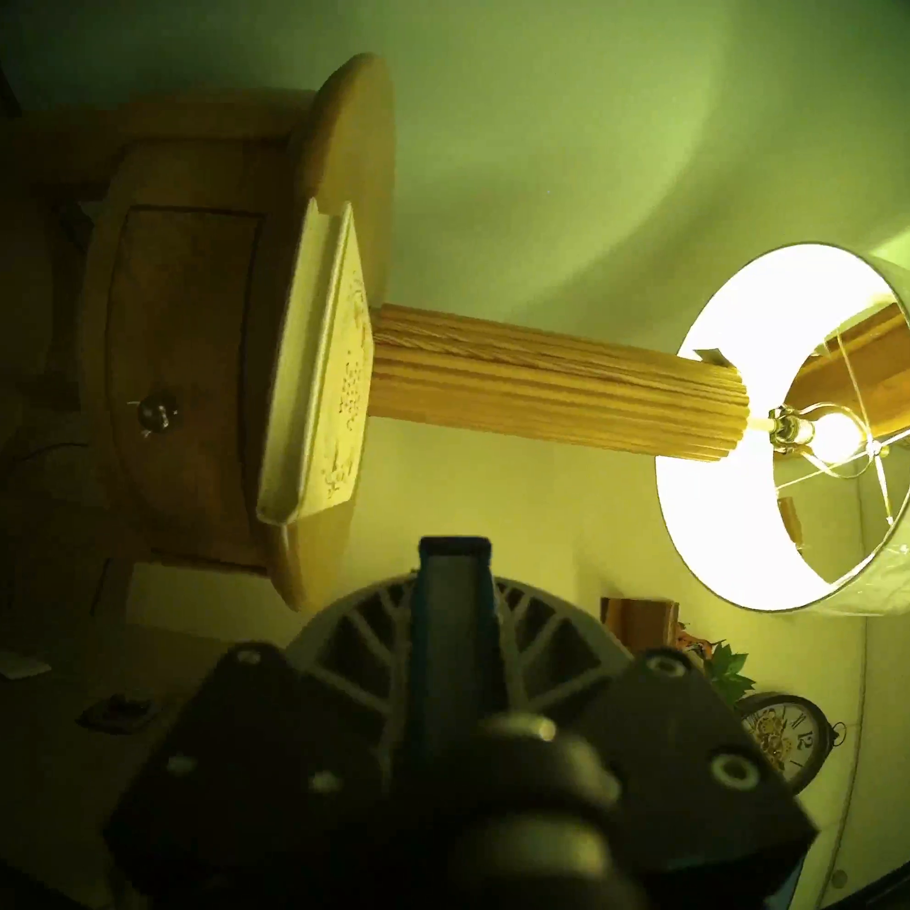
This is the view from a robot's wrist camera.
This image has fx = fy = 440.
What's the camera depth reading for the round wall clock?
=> 1.233 metres
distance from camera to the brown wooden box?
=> 1.168 metres
